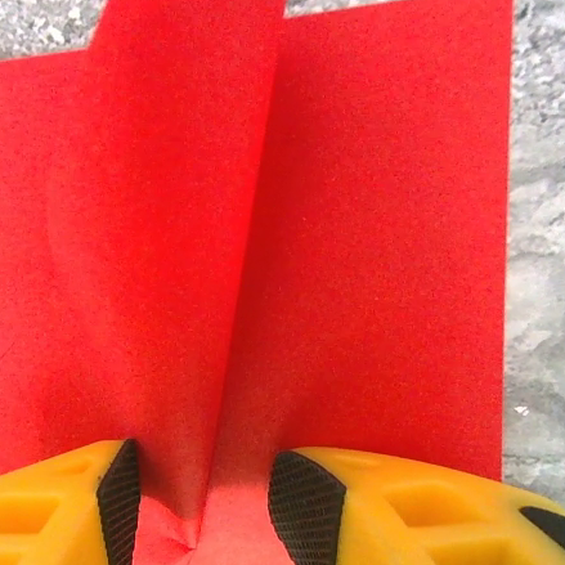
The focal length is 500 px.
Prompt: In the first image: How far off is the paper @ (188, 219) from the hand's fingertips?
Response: 4.9 cm

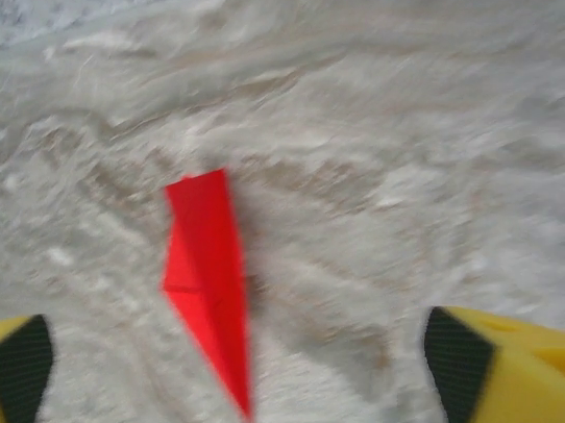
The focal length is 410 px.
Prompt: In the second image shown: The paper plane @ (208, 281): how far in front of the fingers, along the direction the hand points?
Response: 18.6 cm

